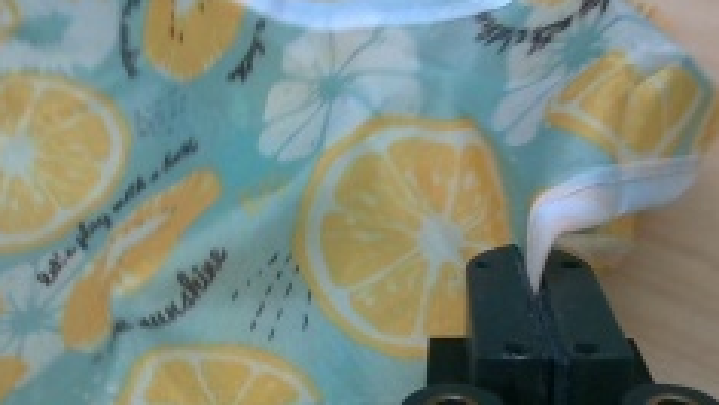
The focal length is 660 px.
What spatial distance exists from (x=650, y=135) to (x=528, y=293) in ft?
0.146

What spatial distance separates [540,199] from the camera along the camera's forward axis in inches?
4.53

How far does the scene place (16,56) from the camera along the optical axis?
7.95 inches

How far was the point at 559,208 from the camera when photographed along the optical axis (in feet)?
0.361

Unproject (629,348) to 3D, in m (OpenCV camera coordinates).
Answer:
(0.032, 0.018, 0.075)

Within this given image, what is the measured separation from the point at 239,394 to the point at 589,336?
2.41 inches

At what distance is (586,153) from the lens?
0.379 feet

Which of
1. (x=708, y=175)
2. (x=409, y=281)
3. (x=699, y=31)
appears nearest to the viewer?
(x=409, y=281)

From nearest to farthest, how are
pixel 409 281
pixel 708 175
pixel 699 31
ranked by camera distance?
pixel 409 281 < pixel 708 175 < pixel 699 31

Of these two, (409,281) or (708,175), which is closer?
(409,281)

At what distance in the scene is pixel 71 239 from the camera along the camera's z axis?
164 millimetres

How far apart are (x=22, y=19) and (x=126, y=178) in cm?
6.9

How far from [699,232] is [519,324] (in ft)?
0.337

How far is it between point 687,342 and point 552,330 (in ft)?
0.265

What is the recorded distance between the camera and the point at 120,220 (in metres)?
0.164

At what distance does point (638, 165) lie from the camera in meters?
0.117

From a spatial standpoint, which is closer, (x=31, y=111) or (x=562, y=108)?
(x=562, y=108)

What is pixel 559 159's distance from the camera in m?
0.118

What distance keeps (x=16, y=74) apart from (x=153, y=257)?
83 mm

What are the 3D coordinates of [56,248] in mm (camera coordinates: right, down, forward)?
(-68, 11, 163)

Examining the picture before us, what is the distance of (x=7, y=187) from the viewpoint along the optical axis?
0.180 metres

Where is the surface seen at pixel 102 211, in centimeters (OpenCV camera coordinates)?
(-6.0, 0.3, 17.0)
